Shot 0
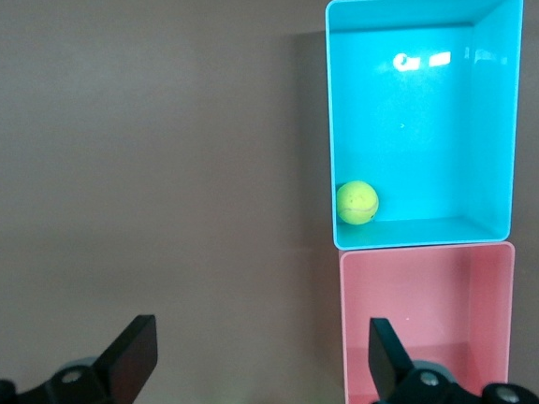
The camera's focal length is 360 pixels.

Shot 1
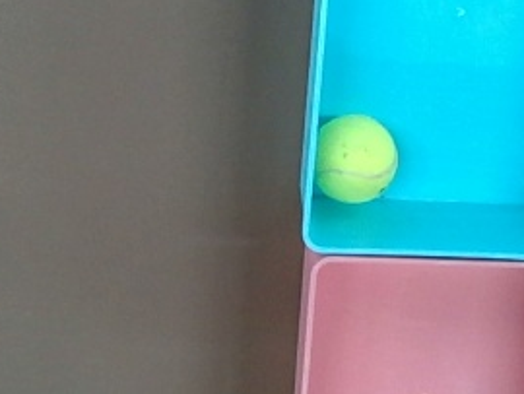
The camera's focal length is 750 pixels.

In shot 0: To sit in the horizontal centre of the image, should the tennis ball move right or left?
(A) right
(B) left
(B) left
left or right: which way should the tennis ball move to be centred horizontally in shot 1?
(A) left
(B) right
(A) left
